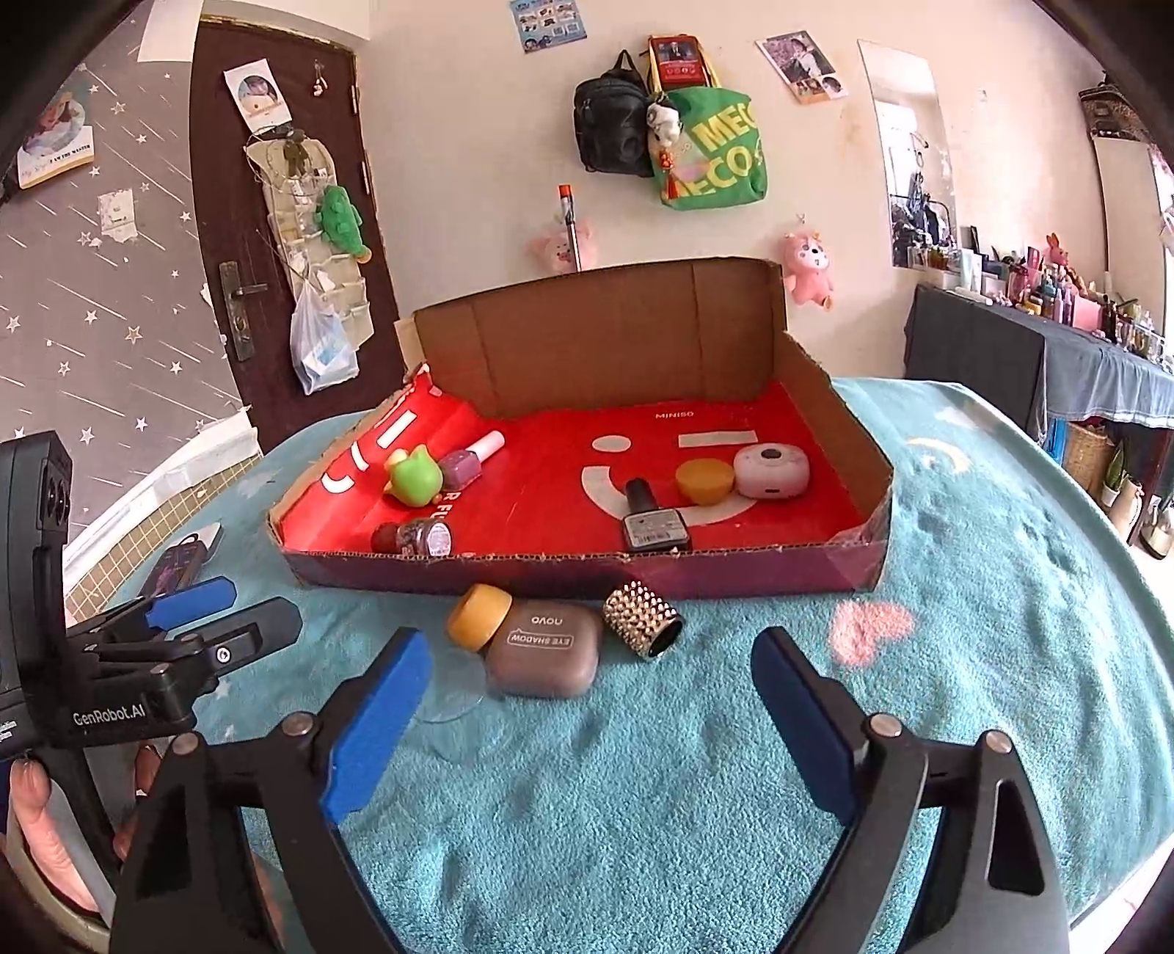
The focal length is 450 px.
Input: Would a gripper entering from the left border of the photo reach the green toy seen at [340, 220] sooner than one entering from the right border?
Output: yes
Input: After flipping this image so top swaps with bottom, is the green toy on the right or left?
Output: left
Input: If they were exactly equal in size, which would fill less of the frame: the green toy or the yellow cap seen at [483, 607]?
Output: the green toy
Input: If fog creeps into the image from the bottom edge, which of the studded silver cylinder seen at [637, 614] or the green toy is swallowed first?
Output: the studded silver cylinder
